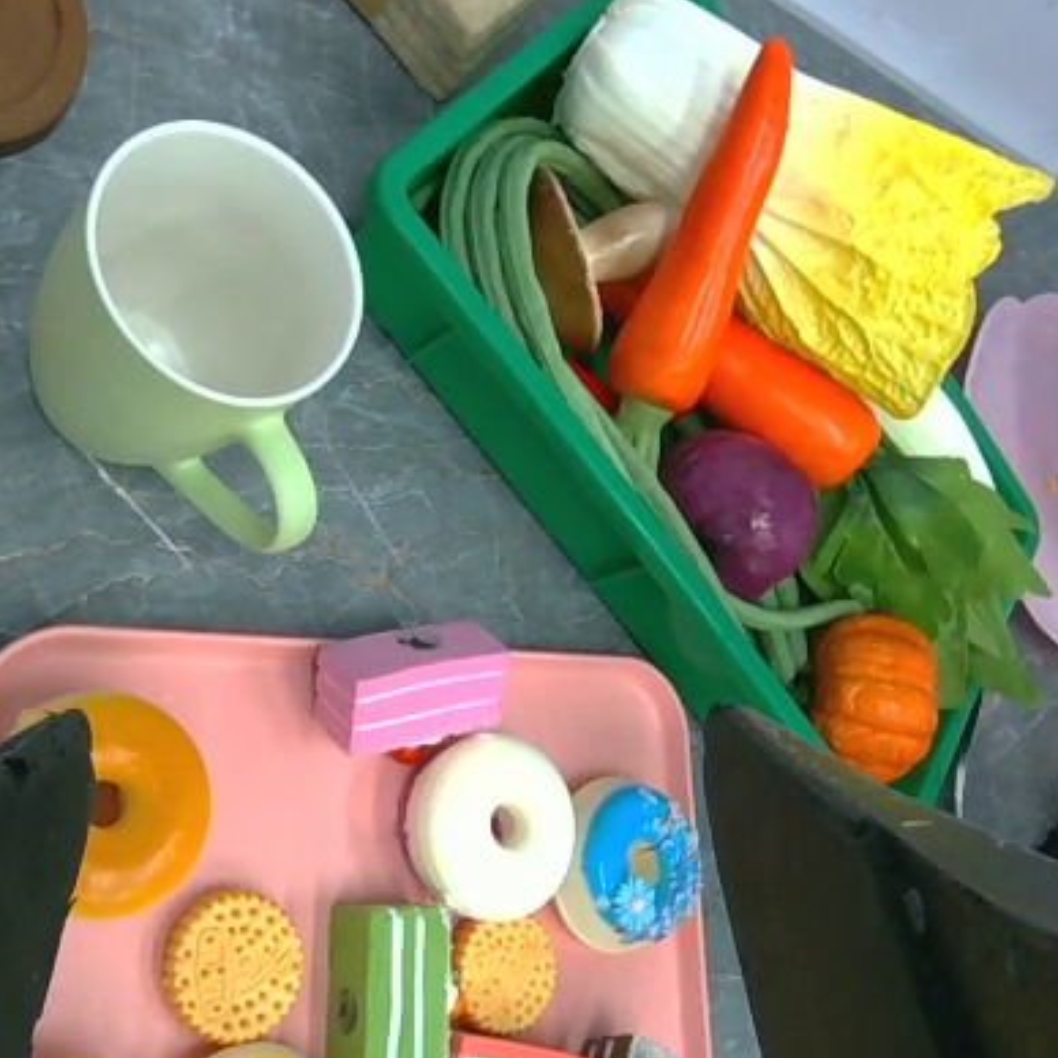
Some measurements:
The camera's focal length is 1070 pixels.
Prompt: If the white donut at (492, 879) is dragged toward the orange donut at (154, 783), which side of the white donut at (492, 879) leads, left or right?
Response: left

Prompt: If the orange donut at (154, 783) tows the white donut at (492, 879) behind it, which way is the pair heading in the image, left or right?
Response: left

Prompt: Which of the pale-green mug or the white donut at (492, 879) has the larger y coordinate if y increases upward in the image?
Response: the pale-green mug

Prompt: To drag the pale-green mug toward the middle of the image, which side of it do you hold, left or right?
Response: right

